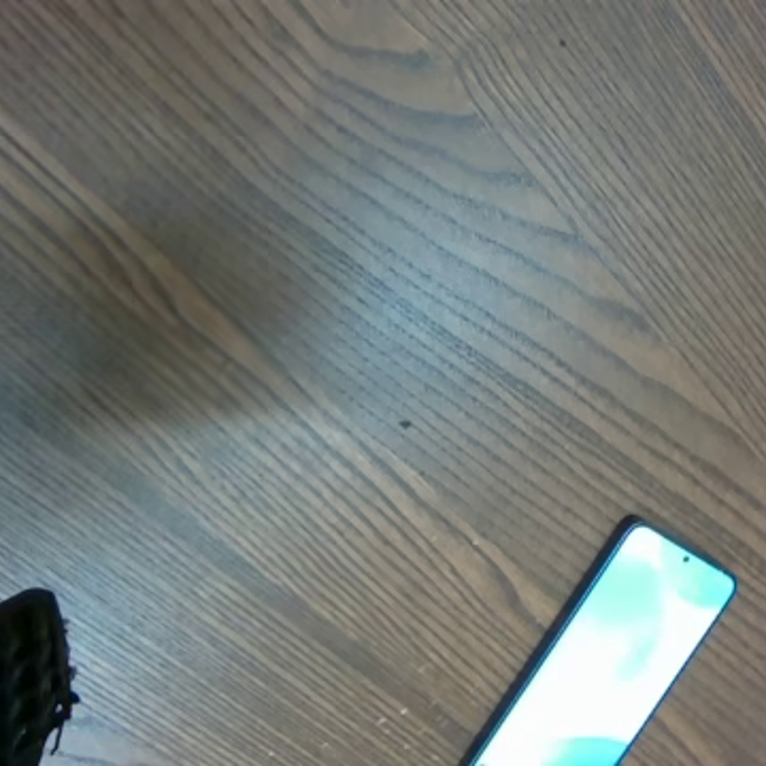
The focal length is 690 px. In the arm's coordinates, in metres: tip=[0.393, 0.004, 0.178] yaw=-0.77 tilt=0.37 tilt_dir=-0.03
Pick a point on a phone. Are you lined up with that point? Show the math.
Phone: pixel (643, 609)
Going straight down, the gripper lands at: (272, 372)
Offset right in the image ≈ 0.173 m
Offset up in the image ≈ -0.122 m
Image right, in the arm's axes = (cos(yaw), sin(yaw)) = (cos(-0.77), sin(-0.77)) = (0.718, -0.696)
Image up, in the arm's axes = (-sin(yaw), cos(yaw)) = (0.696, 0.718)
Move = offset right × image right + offset up × image up = 0.173 × (0.718, -0.696) + (-0.122) × (0.696, 0.718) = (0.039, -0.208) m
Goal = tip + move = (0.393, 0.004) + (0.039, -0.208) = (0.432, -0.204) m
Distance to move = √(0.039² + (-0.208)²) = 0.212 m
Lined up (within 0.02 m)? 0.212 ≥ 0.02, so no
